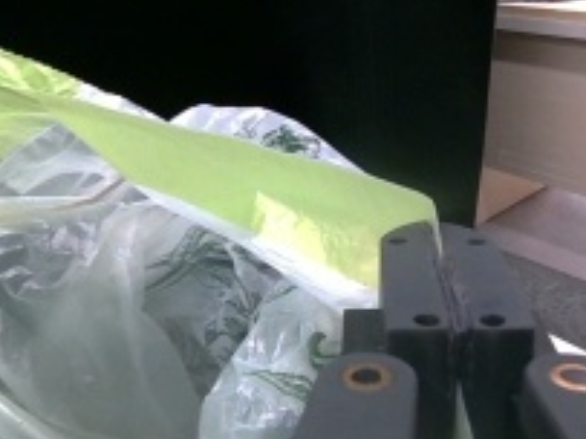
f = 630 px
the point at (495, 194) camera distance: 82.6 inches
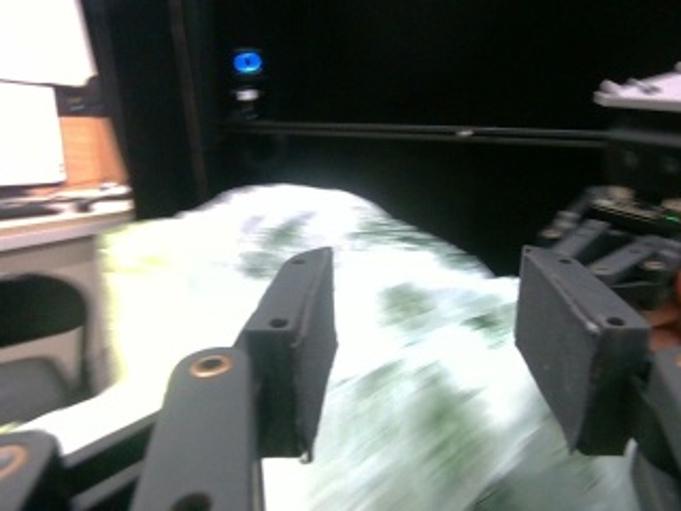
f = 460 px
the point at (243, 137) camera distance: 65.2 inches
